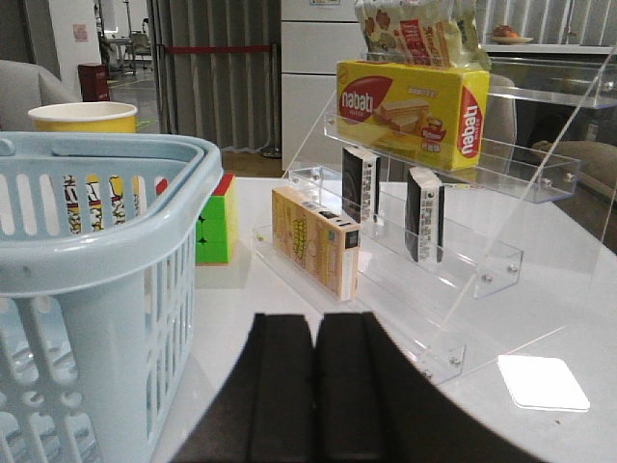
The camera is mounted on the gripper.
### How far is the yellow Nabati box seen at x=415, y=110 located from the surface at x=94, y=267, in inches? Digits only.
14.4

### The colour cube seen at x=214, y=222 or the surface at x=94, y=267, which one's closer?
surface at x=94, y=267

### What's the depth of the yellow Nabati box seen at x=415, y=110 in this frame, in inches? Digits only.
18.8

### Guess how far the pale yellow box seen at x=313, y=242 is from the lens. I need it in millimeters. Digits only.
526

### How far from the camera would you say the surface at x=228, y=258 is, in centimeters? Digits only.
58.7

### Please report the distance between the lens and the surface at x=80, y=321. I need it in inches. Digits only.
8.8

